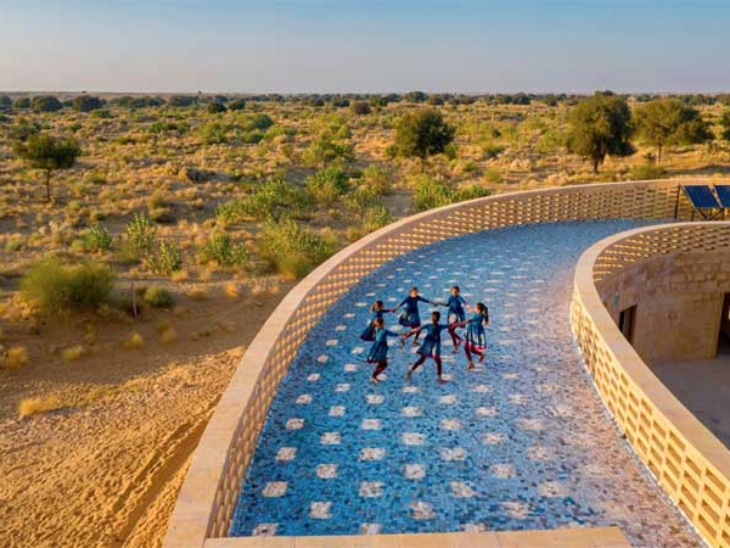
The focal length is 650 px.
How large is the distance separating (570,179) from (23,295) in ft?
80.1

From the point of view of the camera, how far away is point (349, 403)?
25.9ft

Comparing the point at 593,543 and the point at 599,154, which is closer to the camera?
the point at 593,543

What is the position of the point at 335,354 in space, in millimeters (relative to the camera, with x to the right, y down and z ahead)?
(-429, 1160, 9329)

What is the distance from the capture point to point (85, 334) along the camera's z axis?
15.6 meters

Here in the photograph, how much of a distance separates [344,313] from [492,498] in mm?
5434

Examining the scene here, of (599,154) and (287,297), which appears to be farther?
(599,154)

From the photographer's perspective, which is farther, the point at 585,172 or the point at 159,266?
the point at 585,172

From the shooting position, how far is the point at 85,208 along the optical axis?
26.1 meters

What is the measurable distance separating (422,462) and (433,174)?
2935 centimetres

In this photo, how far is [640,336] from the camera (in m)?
15.0

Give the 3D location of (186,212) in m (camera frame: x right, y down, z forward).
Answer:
(-7.54, -2.60, 27.38)

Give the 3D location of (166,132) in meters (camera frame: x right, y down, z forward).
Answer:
(-16.84, -12.00, 54.76)

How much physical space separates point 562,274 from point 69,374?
10522 mm

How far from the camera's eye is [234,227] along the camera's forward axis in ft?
82.2

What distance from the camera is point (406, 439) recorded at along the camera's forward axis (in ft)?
23.2

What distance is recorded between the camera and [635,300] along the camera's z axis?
47.1 feet

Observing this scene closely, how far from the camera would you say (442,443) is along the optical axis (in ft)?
22.9

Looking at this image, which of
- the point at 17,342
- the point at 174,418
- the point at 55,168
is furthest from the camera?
the point at 55,168

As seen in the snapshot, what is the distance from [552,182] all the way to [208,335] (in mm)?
20450

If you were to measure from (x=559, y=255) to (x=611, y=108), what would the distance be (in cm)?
2329

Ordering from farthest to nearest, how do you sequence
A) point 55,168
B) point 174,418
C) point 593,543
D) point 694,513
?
point 55,168 > point 174,418 > point 694,513 > point 593,543

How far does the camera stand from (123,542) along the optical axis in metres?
8.42
